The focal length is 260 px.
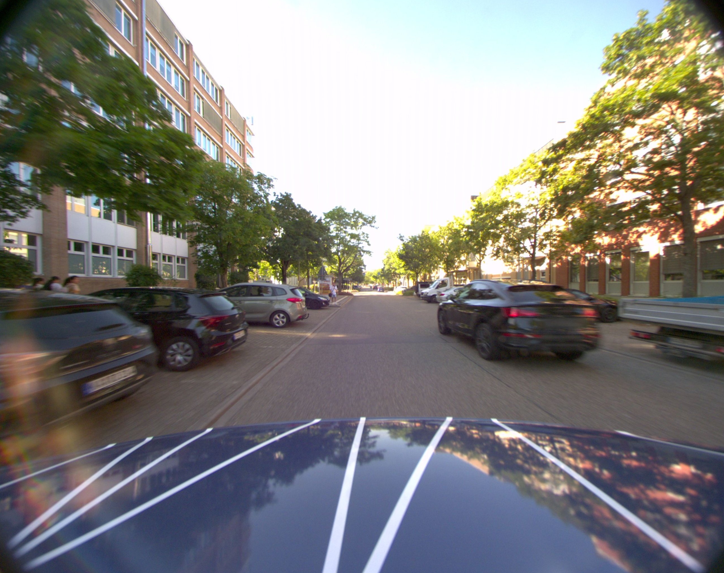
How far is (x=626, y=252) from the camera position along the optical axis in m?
17.8

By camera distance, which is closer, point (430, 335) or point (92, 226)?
point (430, 335)

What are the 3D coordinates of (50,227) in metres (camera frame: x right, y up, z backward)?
(-16.53, 3.11, -13.70)

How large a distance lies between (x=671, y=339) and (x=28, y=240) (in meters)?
26.6

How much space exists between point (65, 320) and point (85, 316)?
12.6 inches

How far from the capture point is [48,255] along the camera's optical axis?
13698mm

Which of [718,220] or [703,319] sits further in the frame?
[718,220]

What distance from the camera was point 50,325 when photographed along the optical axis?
93.7 inches

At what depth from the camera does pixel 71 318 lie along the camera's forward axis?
2593mm

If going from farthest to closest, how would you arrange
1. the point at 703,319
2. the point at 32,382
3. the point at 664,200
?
the point at 664,200
the point at 703,319
the point at 32,382

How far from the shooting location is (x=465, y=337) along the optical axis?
779 cm

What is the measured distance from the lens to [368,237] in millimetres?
43813

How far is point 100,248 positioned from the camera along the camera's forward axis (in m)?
16.8

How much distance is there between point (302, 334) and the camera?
8.82 metres

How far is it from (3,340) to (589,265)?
94.4ft

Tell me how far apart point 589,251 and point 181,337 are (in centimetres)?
2736

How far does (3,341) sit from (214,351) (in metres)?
2.50

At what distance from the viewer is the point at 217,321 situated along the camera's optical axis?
4707 millimetres

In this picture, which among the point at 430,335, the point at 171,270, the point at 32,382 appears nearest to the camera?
the point at 32,382

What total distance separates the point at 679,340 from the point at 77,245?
27.6 meters

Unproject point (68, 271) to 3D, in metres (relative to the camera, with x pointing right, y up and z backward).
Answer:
(-16.44, 0.84, -14.41)

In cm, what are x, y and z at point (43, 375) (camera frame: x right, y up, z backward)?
(-268, -75, -216)

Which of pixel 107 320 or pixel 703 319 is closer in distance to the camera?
pixel 107 320
